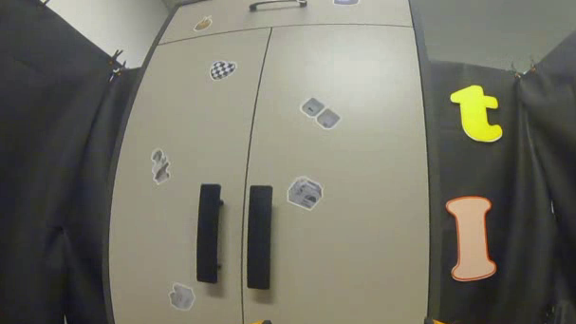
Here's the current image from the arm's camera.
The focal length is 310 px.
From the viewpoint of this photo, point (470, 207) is 91.2 centimetres away.
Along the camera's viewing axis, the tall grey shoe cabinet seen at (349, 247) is 37.3 centimetres out.
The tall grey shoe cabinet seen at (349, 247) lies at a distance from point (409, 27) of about 44.8 centimetres.
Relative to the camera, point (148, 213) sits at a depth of 46.6 centimetres.
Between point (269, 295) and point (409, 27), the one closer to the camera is point (269, 295).
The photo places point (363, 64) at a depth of 46.4 centimetres.
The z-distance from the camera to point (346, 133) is 42.7 centimetres.
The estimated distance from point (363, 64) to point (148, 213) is 44.5 centimetres.
